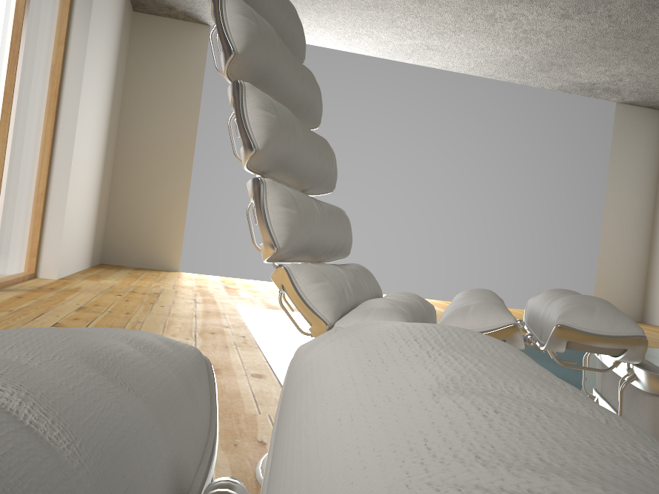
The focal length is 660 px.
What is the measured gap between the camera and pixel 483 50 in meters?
6.18

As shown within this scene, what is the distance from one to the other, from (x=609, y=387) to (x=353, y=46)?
5.82 m

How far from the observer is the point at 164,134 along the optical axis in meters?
6.38

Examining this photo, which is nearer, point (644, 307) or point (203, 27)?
point (203, 27)

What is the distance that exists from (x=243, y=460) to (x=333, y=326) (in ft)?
1.34

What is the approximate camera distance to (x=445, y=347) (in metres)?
0.23

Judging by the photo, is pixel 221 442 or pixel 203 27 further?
pixel 203 27

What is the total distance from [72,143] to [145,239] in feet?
7.30

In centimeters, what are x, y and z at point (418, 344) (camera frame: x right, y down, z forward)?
(3, 3, 23)

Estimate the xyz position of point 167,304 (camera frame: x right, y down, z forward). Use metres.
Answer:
(-0.89, 0.32, 3.63)

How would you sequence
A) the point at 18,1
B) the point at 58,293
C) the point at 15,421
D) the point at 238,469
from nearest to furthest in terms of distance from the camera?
the point at 15,421 → the point at 238,469 → the point at 18,1 → the point at 58,293

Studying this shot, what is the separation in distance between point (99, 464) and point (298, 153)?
1.00 m

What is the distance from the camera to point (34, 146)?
3834 millimetres

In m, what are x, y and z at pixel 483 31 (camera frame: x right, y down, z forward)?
(1.34, -1.88, 5.67)

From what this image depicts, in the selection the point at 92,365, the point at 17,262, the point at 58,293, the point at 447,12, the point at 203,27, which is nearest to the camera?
the point at 92,365

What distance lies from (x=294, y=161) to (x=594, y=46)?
5360 millimetres

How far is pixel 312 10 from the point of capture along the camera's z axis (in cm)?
568

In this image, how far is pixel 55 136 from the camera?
166 inches

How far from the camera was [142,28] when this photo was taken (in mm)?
6312

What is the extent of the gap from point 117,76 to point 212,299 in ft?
8.89

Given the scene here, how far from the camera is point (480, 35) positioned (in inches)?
227

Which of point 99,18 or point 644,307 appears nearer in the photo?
point 99,18

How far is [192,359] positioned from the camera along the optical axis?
357 mm
